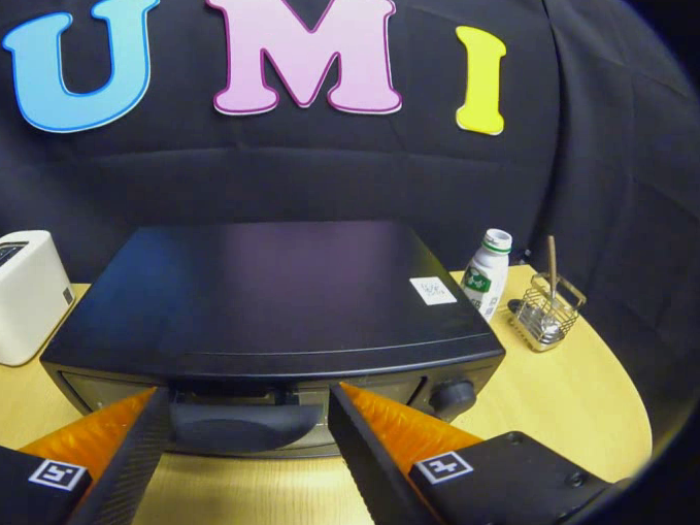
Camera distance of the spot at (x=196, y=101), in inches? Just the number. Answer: 19.8
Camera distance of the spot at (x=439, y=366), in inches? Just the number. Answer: 7.6
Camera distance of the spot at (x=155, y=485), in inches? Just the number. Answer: 8.6
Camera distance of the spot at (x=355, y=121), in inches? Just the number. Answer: 24.5
